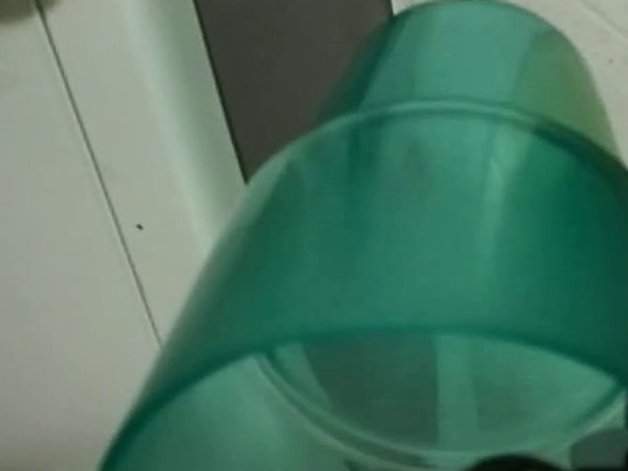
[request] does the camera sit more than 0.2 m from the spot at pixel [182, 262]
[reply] yes
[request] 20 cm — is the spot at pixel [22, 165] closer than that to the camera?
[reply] no
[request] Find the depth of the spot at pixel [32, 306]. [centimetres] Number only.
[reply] 32.4
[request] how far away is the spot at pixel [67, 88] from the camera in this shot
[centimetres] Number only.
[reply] 28.4
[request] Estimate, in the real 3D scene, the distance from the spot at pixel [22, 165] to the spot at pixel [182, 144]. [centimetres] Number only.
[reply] 4.6
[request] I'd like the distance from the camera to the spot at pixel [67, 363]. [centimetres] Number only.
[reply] 33.2
